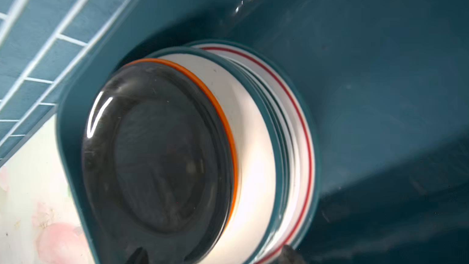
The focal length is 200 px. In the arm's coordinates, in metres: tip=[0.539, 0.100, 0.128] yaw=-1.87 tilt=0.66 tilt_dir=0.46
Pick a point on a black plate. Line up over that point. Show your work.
Black plate: at (173, 152)
Going straight down, the gripper lands at: (244, 216)
Offset right in the picture ~ -0.041 m
Offset up in the picture ~ 0.043 m
Picture right, in the arm's axes = (cos(yaw), sin(yaw)) = (cos(-1.87), sin(-1.87)) = (-0.295, -0.956)
Picture up, in the arm's axes = (-sin(yaw), cos(yaw)) = (0.956, -0.295)
Move = offset right * picture right + offset up * picture up = -0.041 * (-0.295, -0.956) + 0.043 * (0.956, -0.295) = (0.053, 0.027) m
Goal = tip + move = (0.539, 0.100) + (0.053, 0.027) = (0.592, 0.127) m
Distance to move = sqrt(0.053**2 + 0.027**2) = 0.059 m
Lined up to begin with (within 0.02 m)? 0.059 >= 0.02, so no
